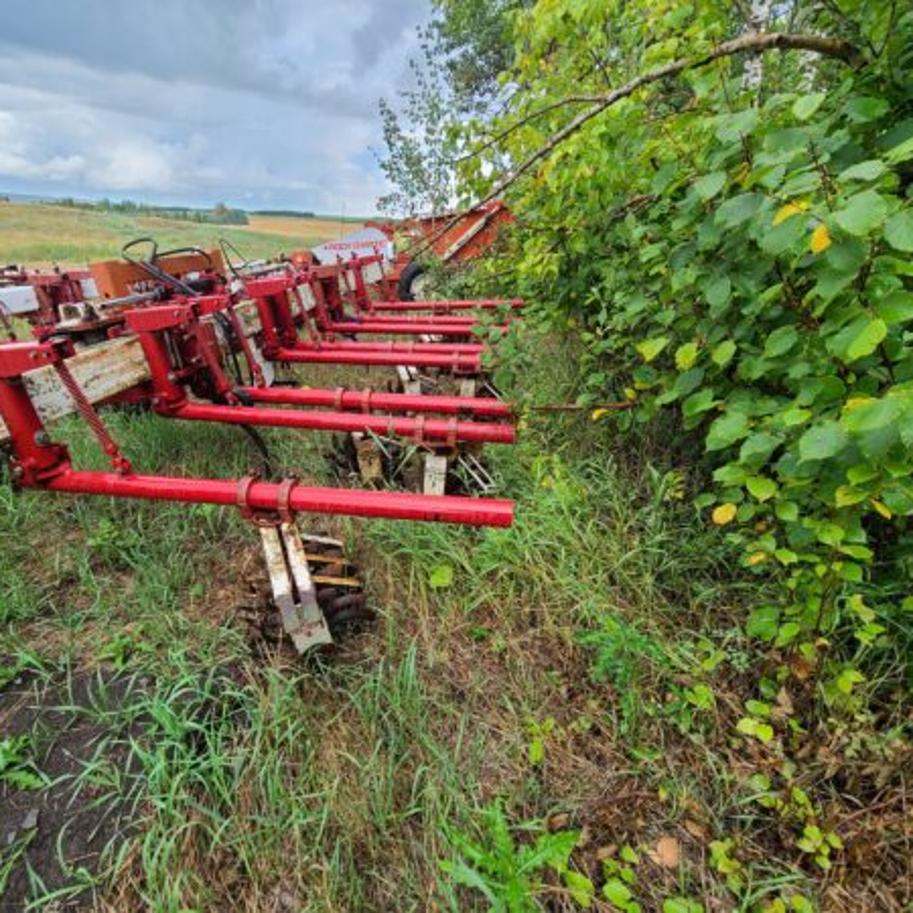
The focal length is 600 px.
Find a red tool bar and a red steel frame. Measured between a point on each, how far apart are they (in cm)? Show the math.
Red tool bar: pixel (287, 498), depth ≈ 143.4 cm
Red steel frame: pixel (220, 492), depth ≈ 147.7 cm
Difference in the image plane ≈ 17.4 cm
Depth difference = 147.7 − 143.4 = 4.3 cm
Distance = √(difference in the image plane² + depth difference²) = √(17.4² + 4.3²) = 17.9 cm
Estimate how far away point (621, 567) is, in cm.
155.7
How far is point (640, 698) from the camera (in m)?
1.290
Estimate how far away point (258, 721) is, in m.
1.344
